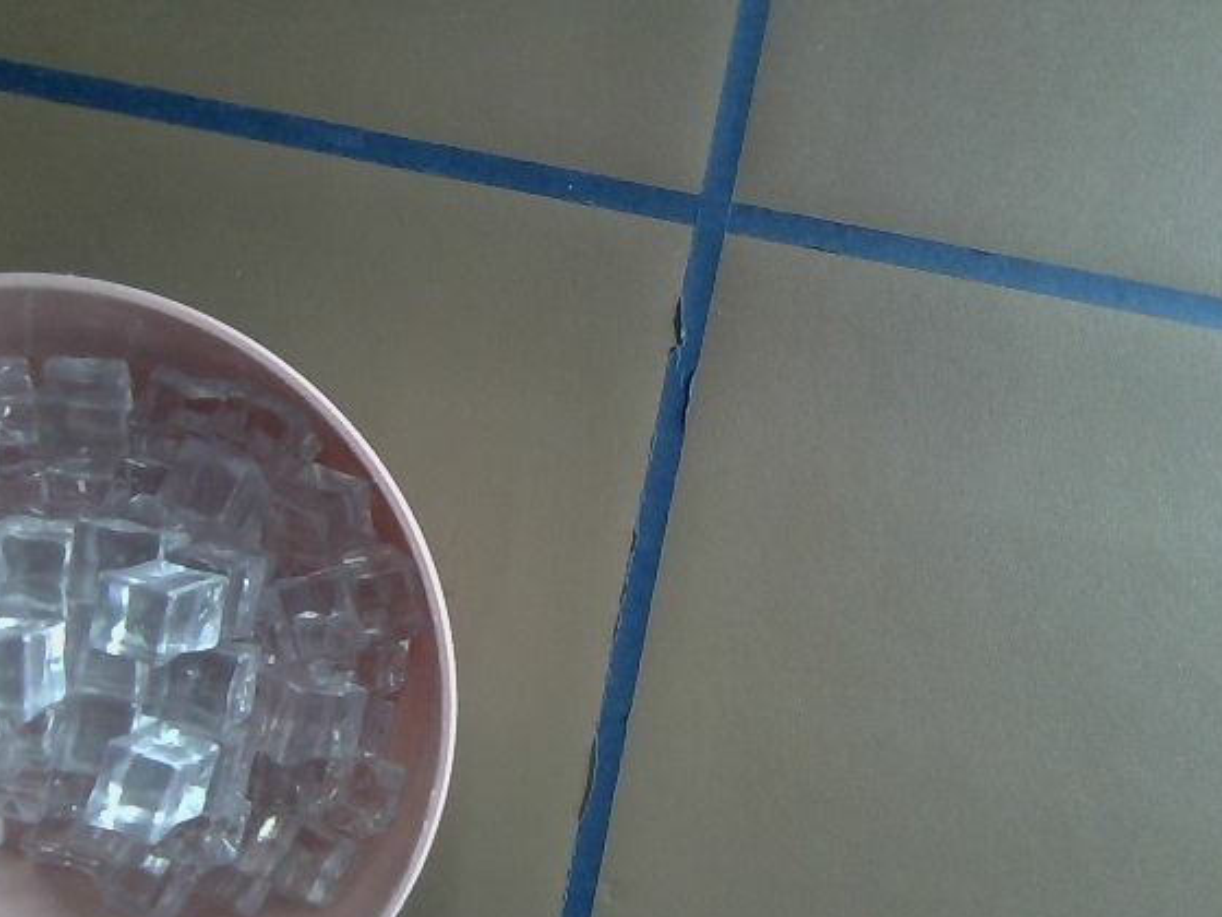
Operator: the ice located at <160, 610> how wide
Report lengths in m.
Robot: Something like 0.032 m.
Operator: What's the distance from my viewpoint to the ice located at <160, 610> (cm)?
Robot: 28.2 cm or so.
